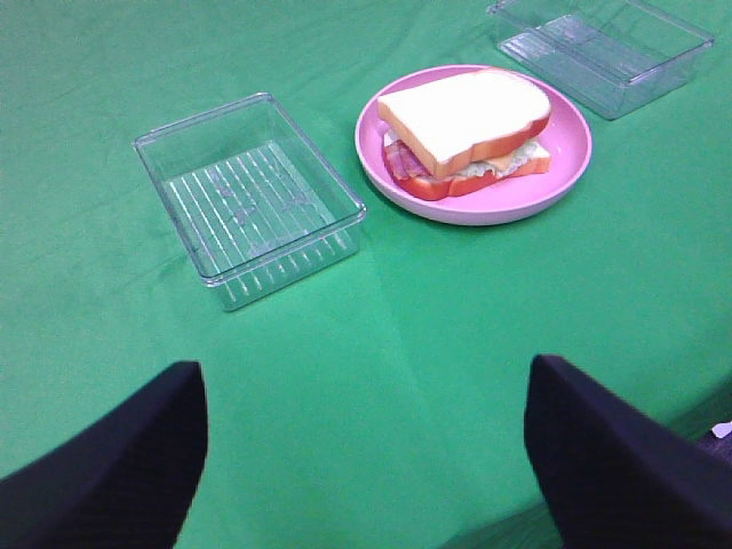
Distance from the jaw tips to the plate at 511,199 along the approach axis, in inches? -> about 14.7 in
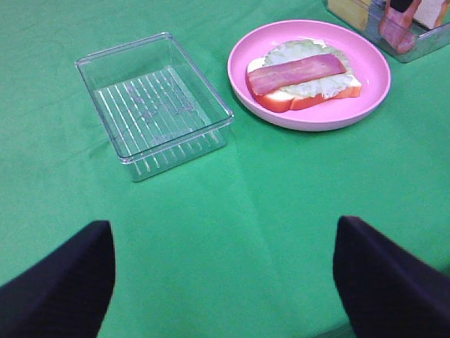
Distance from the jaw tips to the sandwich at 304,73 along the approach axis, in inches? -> about 15.7 in
